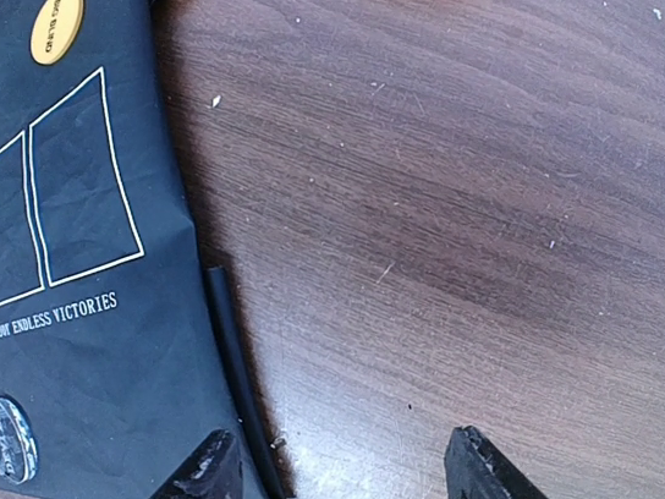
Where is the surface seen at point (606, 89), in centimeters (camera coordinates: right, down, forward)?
(12.1, -6.9, 14.6)

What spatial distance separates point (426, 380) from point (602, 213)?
0.10 metres

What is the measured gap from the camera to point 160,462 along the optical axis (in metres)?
0.17

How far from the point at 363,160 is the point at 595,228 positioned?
0.334 ft

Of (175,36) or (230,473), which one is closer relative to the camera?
(230,473)

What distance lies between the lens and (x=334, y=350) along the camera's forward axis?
0.17 metres

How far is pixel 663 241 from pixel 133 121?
243mm

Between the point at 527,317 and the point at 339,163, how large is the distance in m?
0.10

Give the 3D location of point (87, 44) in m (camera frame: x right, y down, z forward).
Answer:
(-0.130, -0.106, 0.174)

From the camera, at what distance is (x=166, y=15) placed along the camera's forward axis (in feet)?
0.60

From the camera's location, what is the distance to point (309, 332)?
17.0 cm

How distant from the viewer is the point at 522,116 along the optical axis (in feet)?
0.50

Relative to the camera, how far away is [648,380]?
142 mm

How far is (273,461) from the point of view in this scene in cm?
17.3

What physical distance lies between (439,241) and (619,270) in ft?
0.26

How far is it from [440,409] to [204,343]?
0.331 ft

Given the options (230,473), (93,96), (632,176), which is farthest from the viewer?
(93,96)

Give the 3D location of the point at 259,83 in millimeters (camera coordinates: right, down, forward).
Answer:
(-33, -74, 174)

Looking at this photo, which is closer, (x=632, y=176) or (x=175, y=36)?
(x=632, y=176)

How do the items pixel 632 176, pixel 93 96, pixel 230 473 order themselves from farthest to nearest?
pixel 93 96 → pixel 632 176 → pixel 230 473

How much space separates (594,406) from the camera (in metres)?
0.15

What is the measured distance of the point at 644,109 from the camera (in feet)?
0.47
